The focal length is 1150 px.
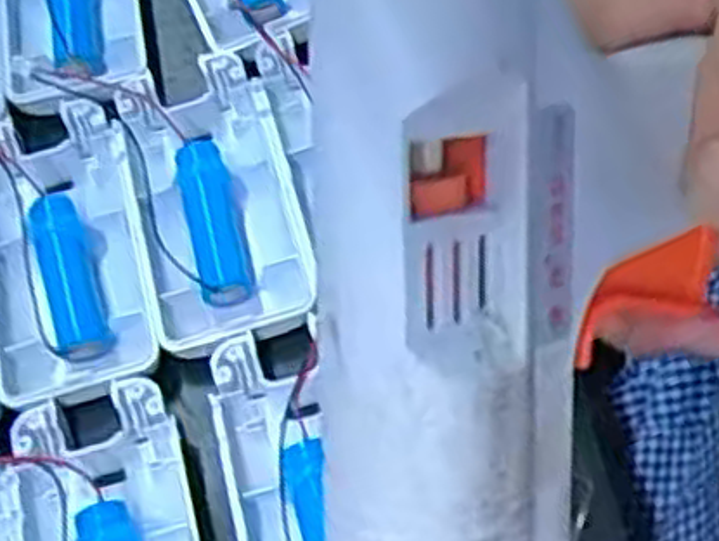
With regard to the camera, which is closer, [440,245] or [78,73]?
[440,245]

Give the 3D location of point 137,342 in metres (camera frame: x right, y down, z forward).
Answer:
(-0.062, 0.020, 0.325)

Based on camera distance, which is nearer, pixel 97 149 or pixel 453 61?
pixel 453 61

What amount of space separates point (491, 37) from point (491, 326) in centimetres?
5.3

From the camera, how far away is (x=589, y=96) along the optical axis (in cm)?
21.8

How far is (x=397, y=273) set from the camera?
19.7 centimetres

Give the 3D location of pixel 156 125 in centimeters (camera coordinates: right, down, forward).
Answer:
(-6.2, -4.4, 35.2)

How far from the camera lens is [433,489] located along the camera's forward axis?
0.204 metres

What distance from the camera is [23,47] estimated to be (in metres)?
0.375

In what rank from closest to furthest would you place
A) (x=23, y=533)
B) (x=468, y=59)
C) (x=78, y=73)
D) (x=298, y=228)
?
(x=468, y=59) < (x=23, y=533) < (x=298, y=228) < (x=78, y=73)

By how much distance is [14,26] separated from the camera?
376 mm

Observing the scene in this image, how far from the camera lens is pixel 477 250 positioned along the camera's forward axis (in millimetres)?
205

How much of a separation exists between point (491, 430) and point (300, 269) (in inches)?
4.89

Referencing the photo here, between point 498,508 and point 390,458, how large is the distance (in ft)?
0.074

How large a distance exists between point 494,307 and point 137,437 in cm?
13.6

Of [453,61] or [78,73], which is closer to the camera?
[453,61]

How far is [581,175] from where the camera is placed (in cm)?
22.1

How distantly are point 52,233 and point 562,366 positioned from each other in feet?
0.553

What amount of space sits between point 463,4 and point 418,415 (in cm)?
7.1

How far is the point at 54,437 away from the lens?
30.7 centimetres

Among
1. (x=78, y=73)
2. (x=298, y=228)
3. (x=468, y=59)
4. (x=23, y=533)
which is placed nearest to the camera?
(x=468, y=59)

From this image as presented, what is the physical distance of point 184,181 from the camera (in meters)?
0.336

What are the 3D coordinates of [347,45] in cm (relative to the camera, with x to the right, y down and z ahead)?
(-0.2, -3.8, 19.4)
